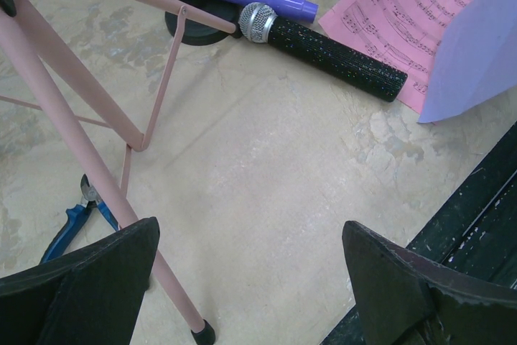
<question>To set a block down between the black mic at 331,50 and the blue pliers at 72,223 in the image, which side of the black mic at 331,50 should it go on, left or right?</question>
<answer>Left</answer>
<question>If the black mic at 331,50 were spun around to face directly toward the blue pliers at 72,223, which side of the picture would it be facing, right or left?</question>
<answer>Left</answer>
